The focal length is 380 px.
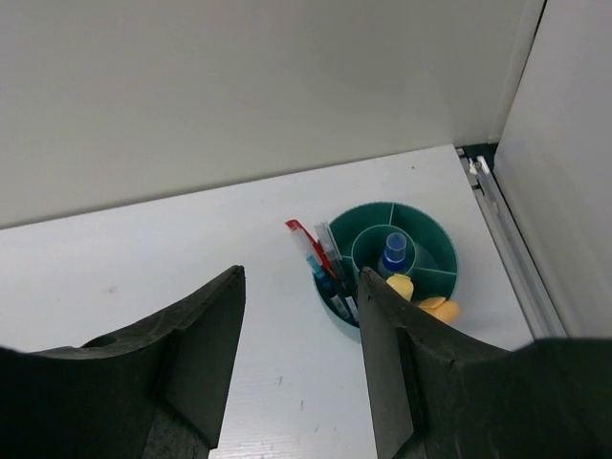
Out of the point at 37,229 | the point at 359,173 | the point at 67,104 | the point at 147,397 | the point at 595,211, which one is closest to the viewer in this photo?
the point at 147,397

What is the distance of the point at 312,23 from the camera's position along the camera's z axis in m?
0.373

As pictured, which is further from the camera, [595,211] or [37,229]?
[37,229]

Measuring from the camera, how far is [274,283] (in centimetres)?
49.4

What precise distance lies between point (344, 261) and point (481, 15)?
11.48 inches

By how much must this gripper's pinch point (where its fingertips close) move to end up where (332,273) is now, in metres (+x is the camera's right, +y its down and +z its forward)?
(0.024, 0.030, 0.241)

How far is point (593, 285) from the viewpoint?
0.395 meters

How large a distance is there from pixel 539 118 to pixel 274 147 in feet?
1.089

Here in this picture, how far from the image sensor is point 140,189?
22.47 inches

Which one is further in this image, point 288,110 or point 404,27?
point 288,110

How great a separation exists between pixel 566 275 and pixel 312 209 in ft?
1.084

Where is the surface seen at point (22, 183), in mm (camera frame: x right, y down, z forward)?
(-415, -62, 528)

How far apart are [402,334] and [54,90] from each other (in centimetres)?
47.5

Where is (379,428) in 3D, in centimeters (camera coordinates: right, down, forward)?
(1.7, 5.4, 9.9)

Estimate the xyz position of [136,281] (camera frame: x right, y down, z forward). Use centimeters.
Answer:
(-25.1, 7.7, 52.6)

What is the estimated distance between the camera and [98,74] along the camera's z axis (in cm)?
39.5

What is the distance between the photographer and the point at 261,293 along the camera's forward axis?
0.490m

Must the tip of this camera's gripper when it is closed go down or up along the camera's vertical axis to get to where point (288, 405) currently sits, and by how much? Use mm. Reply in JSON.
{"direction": "down", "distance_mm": 182}

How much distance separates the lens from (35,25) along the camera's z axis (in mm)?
345

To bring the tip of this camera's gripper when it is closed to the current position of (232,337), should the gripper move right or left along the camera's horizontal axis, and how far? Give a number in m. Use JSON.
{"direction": "left", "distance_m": 0.022}

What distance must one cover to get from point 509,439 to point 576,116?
1.411ft

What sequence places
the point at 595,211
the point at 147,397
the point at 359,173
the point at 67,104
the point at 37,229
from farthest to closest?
the point at 37,229, the point at 359,173, the point at 67,104, the point at 595,211, the point at 147,397

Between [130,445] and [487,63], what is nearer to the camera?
[130,445]

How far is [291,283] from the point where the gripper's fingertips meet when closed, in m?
0.347

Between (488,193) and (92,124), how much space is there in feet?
1.815

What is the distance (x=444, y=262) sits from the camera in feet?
1.361

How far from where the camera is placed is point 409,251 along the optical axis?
35.6 cm
